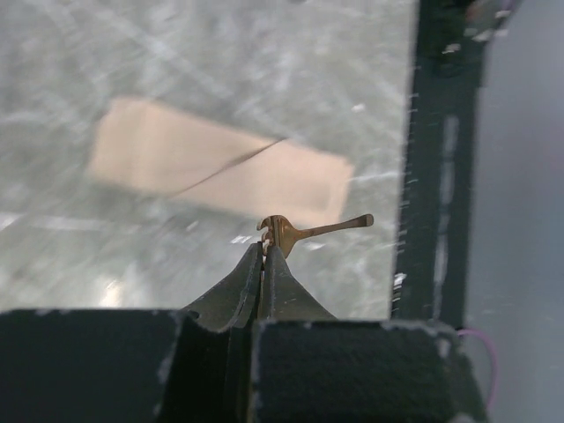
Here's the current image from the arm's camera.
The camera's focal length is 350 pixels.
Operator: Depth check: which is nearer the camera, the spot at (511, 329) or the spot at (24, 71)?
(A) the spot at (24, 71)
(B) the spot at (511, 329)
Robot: A
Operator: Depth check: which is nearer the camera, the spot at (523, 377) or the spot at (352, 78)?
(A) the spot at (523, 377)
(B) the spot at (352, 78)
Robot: B
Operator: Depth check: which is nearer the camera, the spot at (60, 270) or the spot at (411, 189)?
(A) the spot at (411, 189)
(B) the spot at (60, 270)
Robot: B
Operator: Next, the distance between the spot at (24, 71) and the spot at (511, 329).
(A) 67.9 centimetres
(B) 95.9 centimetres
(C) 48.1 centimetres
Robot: A
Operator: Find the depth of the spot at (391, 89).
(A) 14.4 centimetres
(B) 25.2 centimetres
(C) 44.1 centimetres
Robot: C
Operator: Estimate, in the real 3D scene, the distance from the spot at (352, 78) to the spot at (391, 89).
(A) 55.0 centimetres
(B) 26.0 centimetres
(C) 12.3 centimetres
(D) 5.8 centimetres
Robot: D
